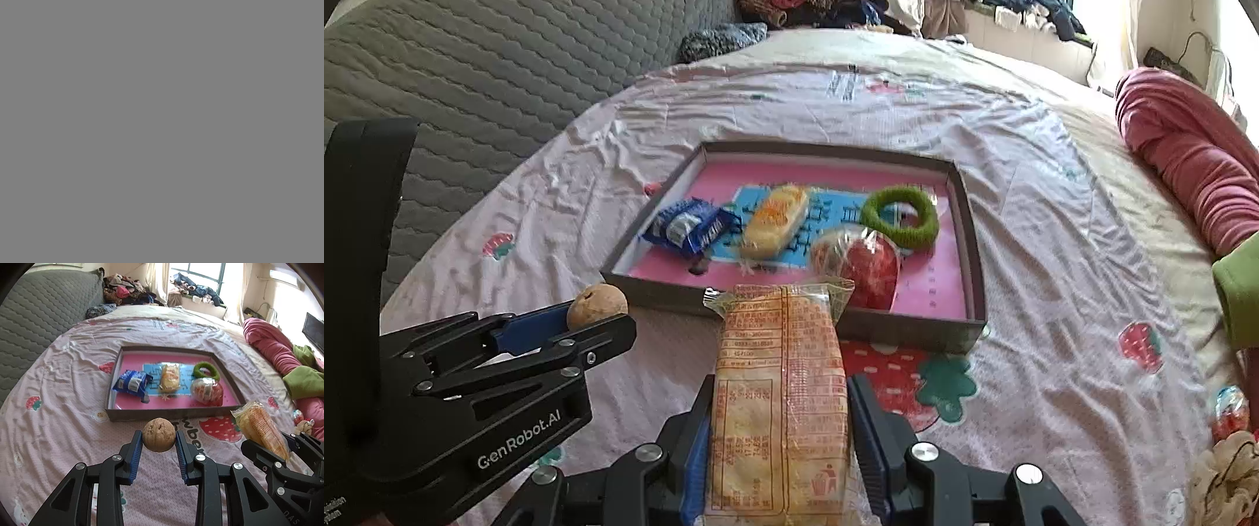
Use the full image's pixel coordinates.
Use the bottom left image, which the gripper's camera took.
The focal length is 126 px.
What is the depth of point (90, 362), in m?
0.318
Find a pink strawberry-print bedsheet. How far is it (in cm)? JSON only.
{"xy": [60, 384], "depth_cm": 25.5}
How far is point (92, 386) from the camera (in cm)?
26.6
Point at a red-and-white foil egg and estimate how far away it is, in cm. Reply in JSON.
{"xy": [207, 391], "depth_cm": 23.2}
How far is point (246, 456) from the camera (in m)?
0.097
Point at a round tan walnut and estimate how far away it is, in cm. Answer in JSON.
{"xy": [159, 434], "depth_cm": 10.6}
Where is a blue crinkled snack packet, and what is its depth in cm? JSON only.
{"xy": [132, 384], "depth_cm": 24.4}
